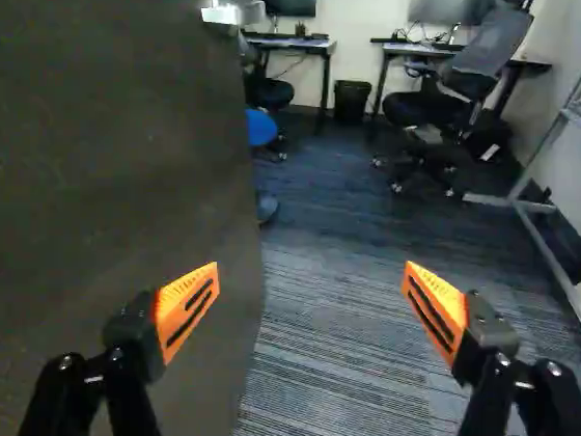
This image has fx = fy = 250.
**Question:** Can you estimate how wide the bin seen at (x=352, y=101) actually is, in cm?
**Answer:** Maybe 31.8 cm.

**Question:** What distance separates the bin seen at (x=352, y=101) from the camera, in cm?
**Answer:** The depth is 250.1 cm.

